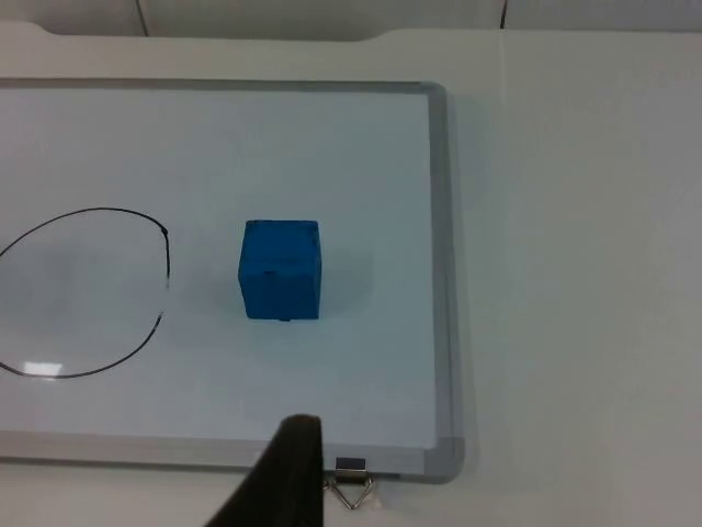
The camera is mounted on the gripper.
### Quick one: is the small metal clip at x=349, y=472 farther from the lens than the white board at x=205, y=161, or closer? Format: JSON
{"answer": "closer"}

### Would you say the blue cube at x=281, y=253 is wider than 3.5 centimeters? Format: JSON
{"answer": true}

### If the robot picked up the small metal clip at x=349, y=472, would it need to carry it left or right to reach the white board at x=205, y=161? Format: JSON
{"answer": "left"}

